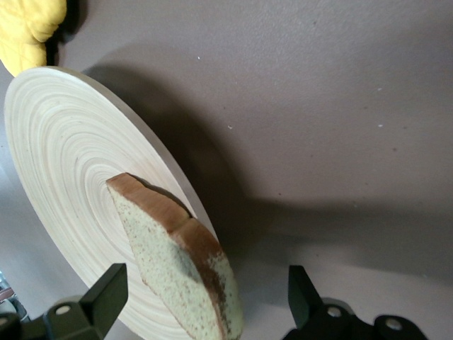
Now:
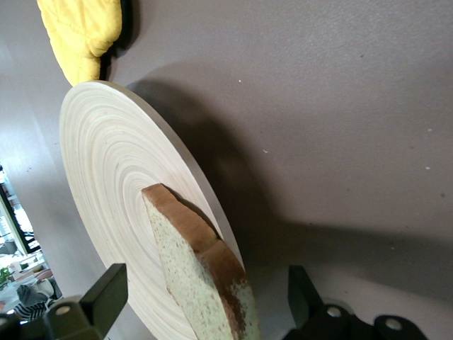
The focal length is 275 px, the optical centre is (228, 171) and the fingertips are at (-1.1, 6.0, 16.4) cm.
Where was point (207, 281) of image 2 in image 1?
[184, 259]
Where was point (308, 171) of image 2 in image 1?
[273, 142]
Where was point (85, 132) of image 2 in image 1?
[36, 126]
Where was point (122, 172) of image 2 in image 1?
[82, 166]
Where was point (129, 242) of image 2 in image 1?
[98, 240]
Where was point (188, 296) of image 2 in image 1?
[165, 281]
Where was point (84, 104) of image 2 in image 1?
[32, 95]
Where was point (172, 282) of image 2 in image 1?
[147, 272]
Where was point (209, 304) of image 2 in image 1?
[188, 282]
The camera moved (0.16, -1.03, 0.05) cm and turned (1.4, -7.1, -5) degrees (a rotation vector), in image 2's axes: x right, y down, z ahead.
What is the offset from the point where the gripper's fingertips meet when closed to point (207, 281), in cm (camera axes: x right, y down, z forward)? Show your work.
In image 1: (184, 259)
Lens distortion: small
With the camera's turn undone = (184, 259) rotated by (-1.4, 7.1, 5) degrees = (210, 263)
Disparity in y = 263 - 281 = -18 px
Pixels from centre = 263 - 171 = 92 px
Depth = (focal length × move down - pixels from centre × move ahead) / disparity = (275 × (-1.03) - 92 × 0.05) / (-18) = (-283.25 - 4.6) / (-18) = -287.85 / (-18) = 16.0 cm
Right of the camera = (x - centre x) × depth / focal length = (207 - 228) × 16.0 / 275 = -1.2 cm
Down from the camera = (y - centre y) × depth / focal length = (281 - 171) × 16.0 / 275 = 6.4 cm
From the fingertips = (right, down, depth) - fingertips = (-1.2, 6.4, 16.0) - (-1.1, 6.0, 16.4) = (-0.1, 0.4, -0.4) cm
Between the fingers? yes
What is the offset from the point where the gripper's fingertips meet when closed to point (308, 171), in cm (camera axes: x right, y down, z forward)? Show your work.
In image 1: (273, 142)
Lens distortion: small
With the camera's turn undone = (273, 142) rotated by (-1.4, 7.1, 5) degrees = (311, 154)
Disparity in y = 154 - 171 = -17 px
Pixels from centre = 154 - 171 = -17 px
Depth = (focal length × move down - pixels from centre × move ahead) / disparity = (275 × (-1.03) - (-17) × 0.05) / (-17) = (-283.25 - (-0.85)) / (-17) = -282.4 / (-17) = 16.6 cm
Right of the camera = (x - centre x) × depth / focal length = (308 - 228) × 16.6 / 275 = 4.8 cm
Down from the camera = (y - centre y) × depth / focal length = (171 - 171) × 16.6 / 275 = 0.0 cm
From the fingertips = (right, down, depth) - fingertips = (4.8, 0.0, 16.6) - (-1.1, 6.0, 16.4) = (5.9, -6.0, 0.2) cm
Between the fingers? no
